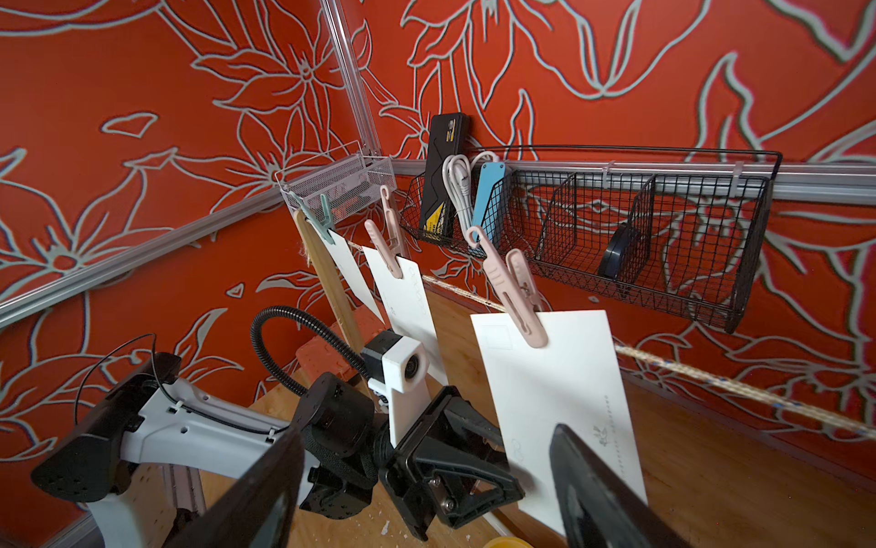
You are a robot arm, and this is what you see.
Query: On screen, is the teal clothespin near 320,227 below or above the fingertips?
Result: above
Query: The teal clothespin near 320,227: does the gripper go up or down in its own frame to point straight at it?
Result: down
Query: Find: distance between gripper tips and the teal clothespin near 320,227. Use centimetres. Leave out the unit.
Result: 32.5
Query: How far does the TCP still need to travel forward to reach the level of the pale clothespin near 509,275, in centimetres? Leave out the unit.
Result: 9.6
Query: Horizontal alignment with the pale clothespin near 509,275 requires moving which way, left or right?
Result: right
